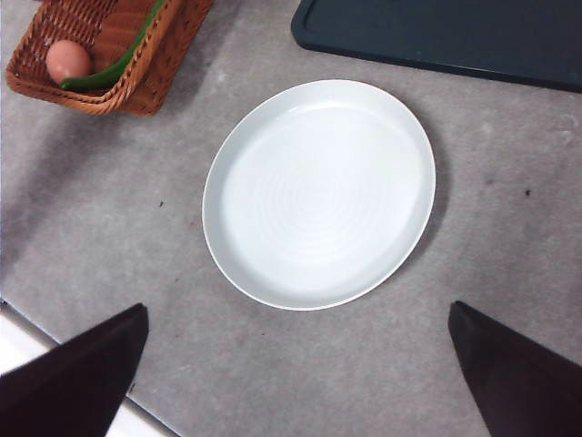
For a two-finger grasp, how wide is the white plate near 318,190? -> Probably around 0.187 m.
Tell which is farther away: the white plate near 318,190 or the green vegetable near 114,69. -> The green vegetable.
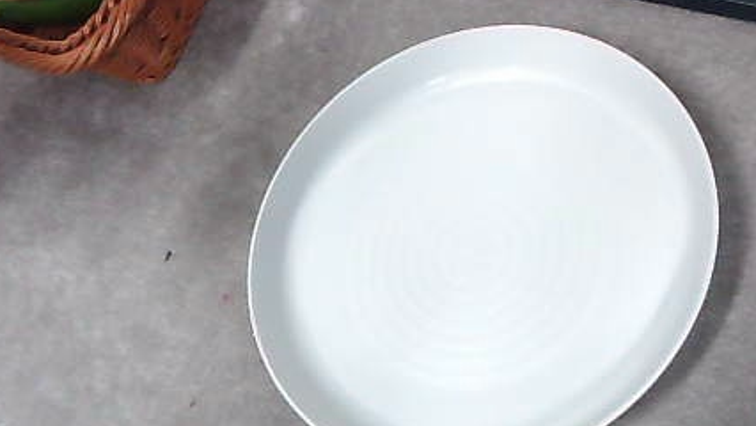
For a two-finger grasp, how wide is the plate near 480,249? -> Probably around 0.186 m.
